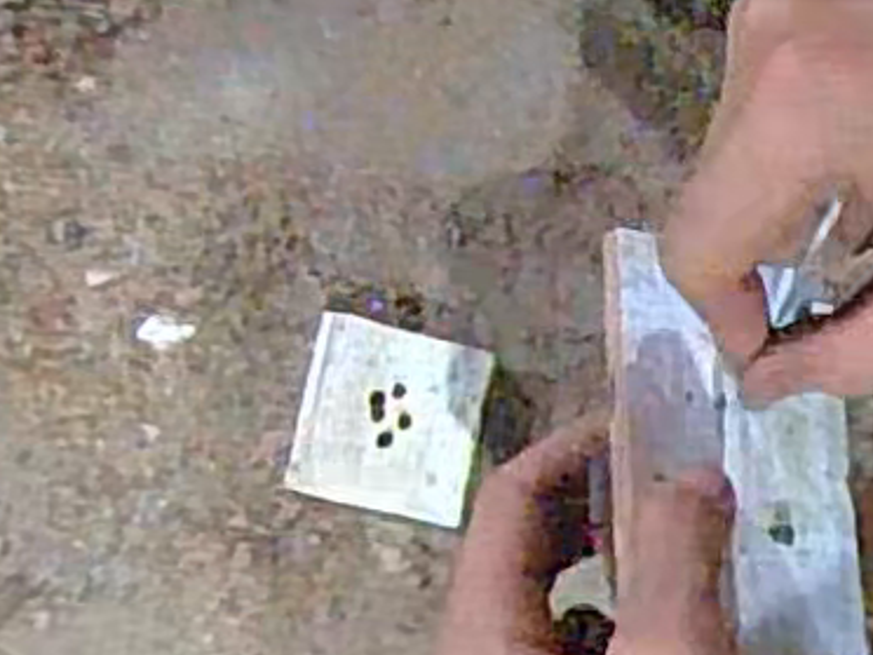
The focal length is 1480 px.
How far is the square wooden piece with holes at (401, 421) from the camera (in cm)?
42.9
